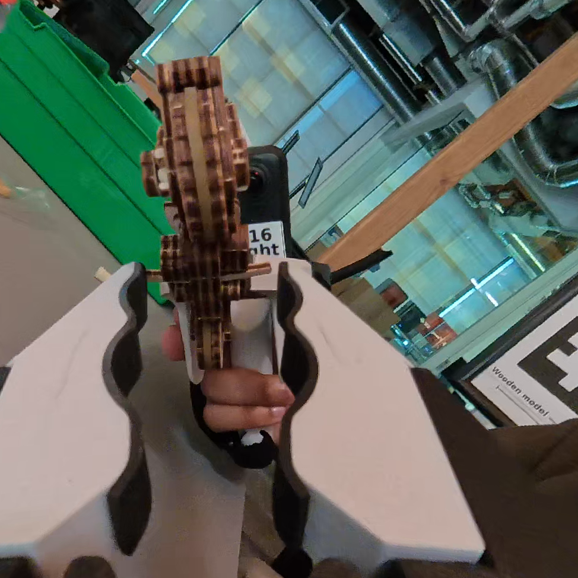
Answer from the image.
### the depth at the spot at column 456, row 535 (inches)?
Roughly 3 inches.

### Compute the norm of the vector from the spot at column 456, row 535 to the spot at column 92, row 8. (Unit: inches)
Around 139 inches.

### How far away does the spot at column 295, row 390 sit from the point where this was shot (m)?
0.11 metres or so.

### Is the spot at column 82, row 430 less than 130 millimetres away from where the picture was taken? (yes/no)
Yes

